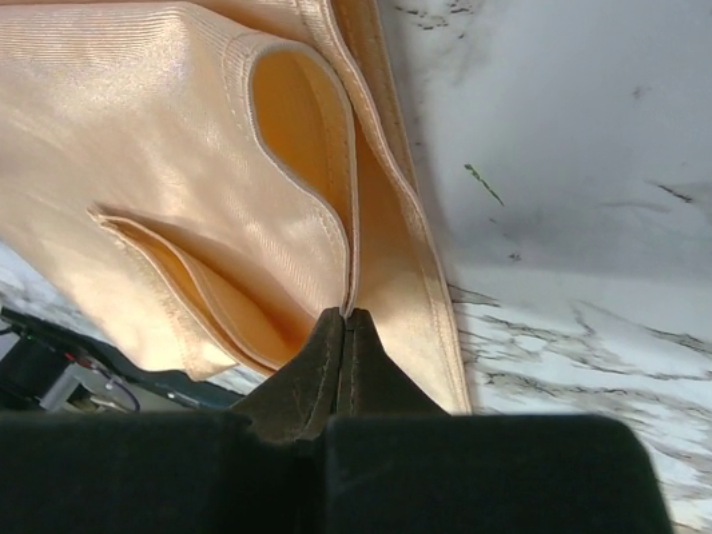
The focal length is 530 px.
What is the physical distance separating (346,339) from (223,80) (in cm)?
6.0

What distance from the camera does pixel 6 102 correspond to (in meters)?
0.168

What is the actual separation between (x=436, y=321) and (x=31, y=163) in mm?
172

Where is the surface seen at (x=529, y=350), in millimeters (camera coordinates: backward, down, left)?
(-166, 26, -55)

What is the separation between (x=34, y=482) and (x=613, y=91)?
0.091 metres

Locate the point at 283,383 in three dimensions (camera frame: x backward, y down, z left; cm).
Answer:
(-9.2, 2.0, 1.3)

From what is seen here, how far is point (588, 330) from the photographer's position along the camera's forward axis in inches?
5.59

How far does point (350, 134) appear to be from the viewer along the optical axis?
11.1 cm

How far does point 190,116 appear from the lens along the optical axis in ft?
0.417

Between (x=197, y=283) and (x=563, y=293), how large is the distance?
0.132 m

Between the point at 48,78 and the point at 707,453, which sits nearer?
the point at 48,78

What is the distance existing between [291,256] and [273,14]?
0.261 feet

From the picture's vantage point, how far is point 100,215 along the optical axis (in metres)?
0.219

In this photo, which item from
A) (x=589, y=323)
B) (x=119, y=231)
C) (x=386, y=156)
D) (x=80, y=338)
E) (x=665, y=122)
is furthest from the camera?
(x=80, y=338)

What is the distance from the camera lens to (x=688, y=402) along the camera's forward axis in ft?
0.489

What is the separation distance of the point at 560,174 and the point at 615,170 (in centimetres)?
1.0

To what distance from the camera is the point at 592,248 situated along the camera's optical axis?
0.116 meters

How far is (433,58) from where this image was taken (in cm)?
9.4

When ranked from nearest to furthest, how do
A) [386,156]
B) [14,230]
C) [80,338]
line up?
[386,156]
[14,230]
[80,338]

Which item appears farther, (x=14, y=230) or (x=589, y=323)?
(x=14, y=230)

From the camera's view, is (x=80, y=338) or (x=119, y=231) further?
(x=80, y=338)

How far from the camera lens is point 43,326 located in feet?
1.989

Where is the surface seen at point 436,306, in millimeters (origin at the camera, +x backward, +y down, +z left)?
(-160, 12, -24)
